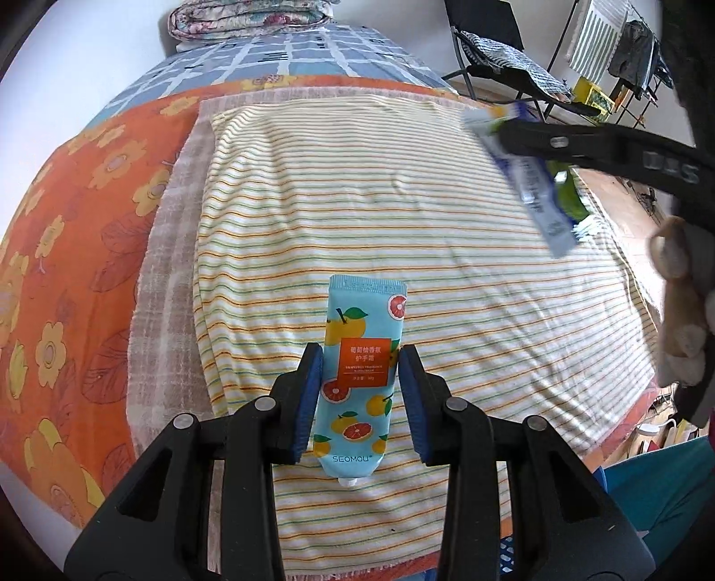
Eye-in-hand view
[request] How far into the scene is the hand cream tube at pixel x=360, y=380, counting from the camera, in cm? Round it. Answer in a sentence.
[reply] The camera is separated from the hand cream tube at pixel x=360, y=380 by 11 centimeters.
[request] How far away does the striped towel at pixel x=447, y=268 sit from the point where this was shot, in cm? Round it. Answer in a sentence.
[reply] The range from the camera to the striped towel at pixel x=447, y=268 is 20 centimeters.
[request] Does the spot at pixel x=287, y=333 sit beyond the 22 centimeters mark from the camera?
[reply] Nope.
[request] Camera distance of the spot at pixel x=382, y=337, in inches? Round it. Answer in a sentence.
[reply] Along the camera's viewing axis, the spot at pixel x=382, y=337 is 5 inches out.
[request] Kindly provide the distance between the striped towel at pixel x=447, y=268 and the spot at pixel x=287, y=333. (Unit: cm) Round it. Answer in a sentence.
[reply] Measured in 3D, the distance from the striped towel at pixel x=447, y=268 to the spot at pixel x=287, y=333 is 12 centimeters.
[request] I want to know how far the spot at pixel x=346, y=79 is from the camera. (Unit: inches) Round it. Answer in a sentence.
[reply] The spot at pixel x=346, y=79 appears at a camera distance of 16 inches.
